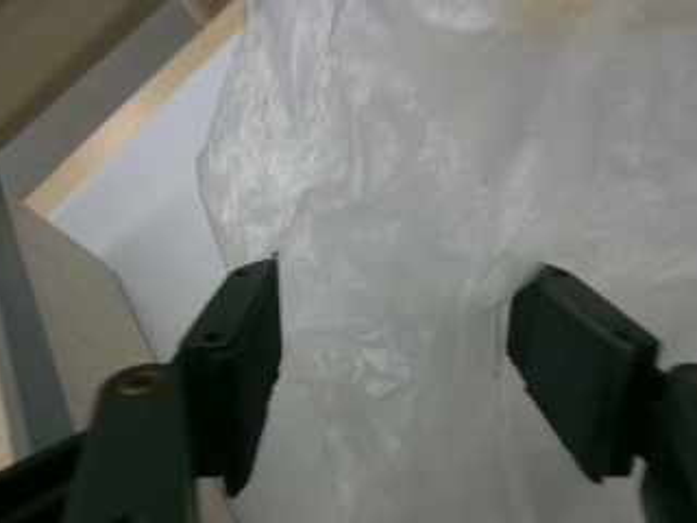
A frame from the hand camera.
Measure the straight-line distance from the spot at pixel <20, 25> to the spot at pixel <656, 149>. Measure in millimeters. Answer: approximately 1532 mm
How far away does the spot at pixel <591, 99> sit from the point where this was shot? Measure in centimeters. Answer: approximately 18.7 cm
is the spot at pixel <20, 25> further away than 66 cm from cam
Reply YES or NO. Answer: YES
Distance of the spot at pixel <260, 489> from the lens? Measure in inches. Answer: approximately 6.7 in
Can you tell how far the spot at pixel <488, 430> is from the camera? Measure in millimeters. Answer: approximately 143 mm
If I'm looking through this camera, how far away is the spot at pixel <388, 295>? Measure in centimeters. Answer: approximately 18.6 cm
